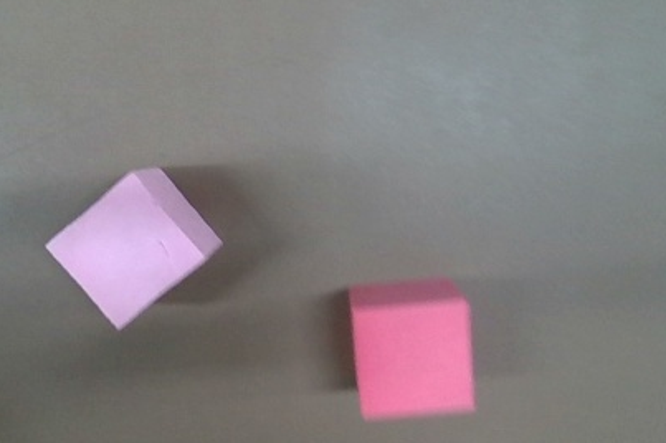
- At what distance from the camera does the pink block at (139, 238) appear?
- Around 13.0 in
